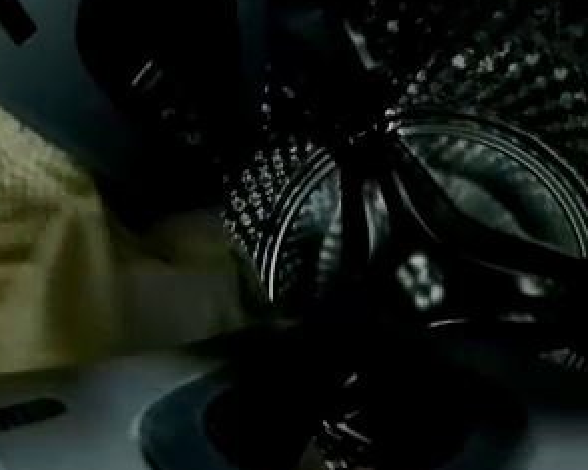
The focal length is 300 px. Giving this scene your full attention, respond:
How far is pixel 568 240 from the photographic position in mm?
314

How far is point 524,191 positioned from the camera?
0.357 m

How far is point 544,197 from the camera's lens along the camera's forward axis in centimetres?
33.8

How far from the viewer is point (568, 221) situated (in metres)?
0.315

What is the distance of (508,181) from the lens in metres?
0.372
